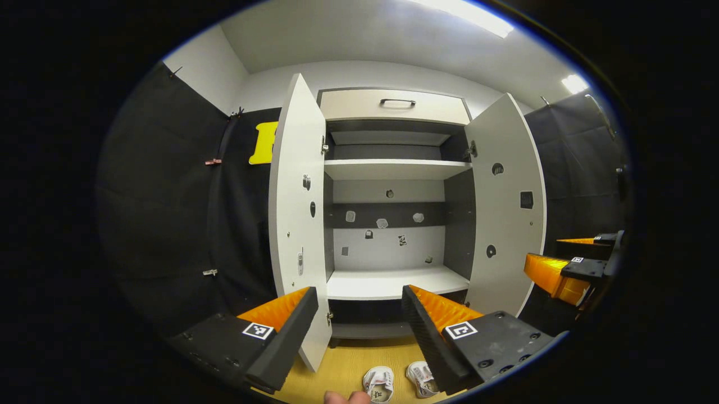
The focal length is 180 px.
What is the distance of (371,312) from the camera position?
61.1 centimetres

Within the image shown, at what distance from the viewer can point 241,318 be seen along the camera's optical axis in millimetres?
69

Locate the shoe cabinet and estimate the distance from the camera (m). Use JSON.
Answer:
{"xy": [392, 104], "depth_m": 0.487}

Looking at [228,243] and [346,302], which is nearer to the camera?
[346,302]

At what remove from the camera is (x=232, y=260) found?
31.03 inches

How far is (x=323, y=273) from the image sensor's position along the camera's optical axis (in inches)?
18.17

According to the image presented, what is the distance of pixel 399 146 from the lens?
75.7 cm

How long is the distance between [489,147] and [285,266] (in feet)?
1.848

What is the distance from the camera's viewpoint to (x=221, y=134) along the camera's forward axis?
793mm

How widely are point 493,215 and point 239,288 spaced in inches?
49.36

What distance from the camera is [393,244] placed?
748mm

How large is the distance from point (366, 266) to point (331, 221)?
0.271 metres

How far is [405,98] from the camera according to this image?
488 mm

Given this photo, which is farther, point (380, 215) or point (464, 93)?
point (464, 93)

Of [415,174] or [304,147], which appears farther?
[415,174]

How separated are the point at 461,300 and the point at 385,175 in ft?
1.978

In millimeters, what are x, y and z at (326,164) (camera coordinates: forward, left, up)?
(512, 99, 133)

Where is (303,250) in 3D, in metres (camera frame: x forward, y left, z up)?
(0.325, 0.108, -0.102)
